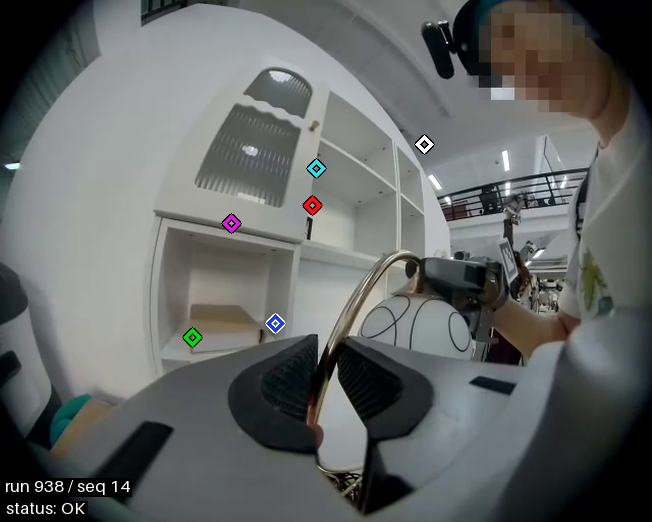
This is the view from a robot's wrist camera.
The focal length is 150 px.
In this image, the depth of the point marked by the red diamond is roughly 63.8 cm.
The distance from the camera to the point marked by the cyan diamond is 51.8 cm.
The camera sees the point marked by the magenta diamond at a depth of 25.3 cm.
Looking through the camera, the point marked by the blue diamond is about 38.5 cm away.
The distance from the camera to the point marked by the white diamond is 358.0 cm.
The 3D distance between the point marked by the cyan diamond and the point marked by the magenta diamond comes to 40.4 cm.
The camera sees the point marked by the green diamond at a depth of 21.2 cm.
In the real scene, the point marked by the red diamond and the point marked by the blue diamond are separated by 48.6 cm, point to point.
